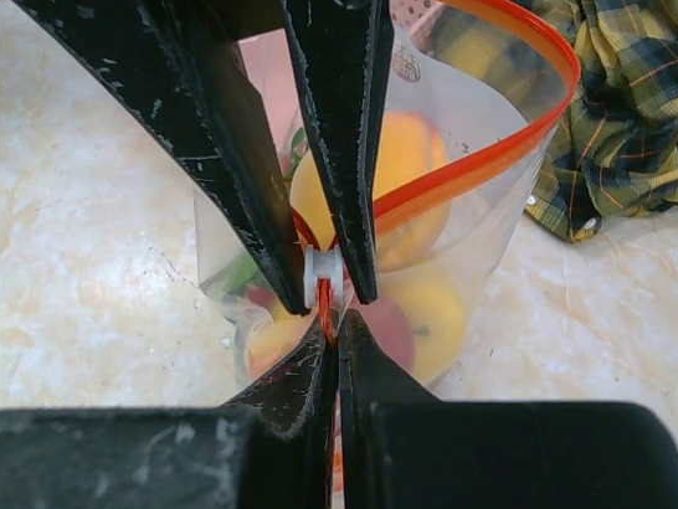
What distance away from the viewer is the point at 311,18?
78 millimetres

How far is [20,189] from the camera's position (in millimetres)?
384

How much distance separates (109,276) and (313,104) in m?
0.323

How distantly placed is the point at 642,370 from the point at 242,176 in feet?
1.393

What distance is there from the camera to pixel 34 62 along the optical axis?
0.442 m

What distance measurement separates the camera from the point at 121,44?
78 millimetres

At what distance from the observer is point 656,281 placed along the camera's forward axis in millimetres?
448

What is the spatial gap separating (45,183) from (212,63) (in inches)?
14.32

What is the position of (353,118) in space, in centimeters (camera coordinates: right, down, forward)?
(0.3, -2.6, 9.2)

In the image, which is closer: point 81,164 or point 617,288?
point 81,164

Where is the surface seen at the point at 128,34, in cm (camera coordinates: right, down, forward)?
(-3.3, -3.5, 7.7)

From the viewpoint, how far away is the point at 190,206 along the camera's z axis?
0.402 meters

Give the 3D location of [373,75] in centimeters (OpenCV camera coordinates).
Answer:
(0.6, -3.2, 8.8)

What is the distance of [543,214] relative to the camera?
1.470ft

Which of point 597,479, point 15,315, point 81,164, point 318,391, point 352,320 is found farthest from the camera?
point 81,164

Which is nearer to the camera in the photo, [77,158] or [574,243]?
[77,158]

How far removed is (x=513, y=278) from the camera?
1.385 feet

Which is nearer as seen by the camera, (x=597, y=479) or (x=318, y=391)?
(x=597, y=479)

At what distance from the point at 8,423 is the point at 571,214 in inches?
18.89

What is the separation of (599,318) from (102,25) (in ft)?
1.453

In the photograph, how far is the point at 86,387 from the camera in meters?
0.325

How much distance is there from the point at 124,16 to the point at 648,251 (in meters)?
0.515

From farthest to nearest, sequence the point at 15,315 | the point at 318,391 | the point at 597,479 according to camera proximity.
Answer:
the point at 15,315, the point at 318,391, the point at 597,479
